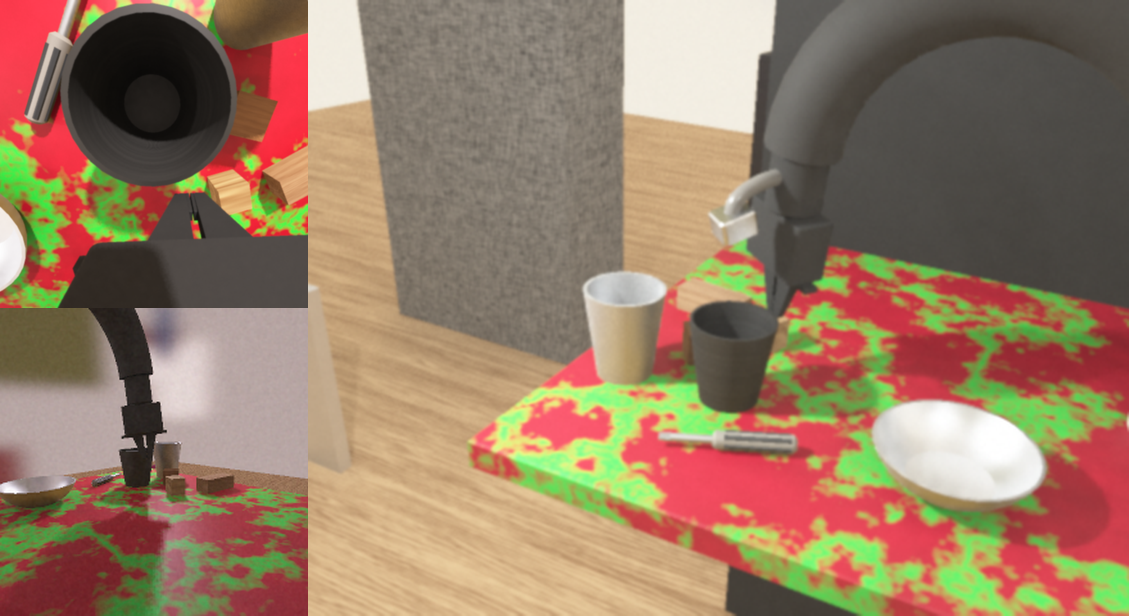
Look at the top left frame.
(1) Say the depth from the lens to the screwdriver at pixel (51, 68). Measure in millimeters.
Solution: ~134 mm.
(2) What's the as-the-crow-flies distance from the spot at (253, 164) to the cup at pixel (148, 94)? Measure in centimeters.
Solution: ~13.7 cm.
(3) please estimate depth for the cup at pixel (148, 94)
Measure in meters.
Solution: ~0.152 m.
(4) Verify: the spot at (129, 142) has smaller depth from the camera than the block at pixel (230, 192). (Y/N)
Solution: Y.
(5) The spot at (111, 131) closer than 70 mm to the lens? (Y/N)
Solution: N.
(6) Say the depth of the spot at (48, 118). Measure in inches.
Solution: ~6.0 in.
